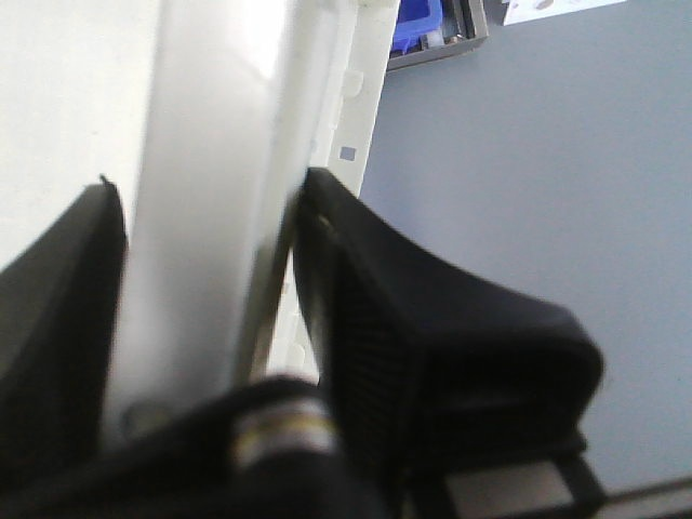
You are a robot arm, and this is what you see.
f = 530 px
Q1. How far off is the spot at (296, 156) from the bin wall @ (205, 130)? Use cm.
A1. 2.1 centimetres.

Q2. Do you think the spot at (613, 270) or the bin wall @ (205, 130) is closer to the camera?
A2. The bin wall @ (205, 130).

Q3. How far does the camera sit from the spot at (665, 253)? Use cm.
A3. 103.0 centimetres.

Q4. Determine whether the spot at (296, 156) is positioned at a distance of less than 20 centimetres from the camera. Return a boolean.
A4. True

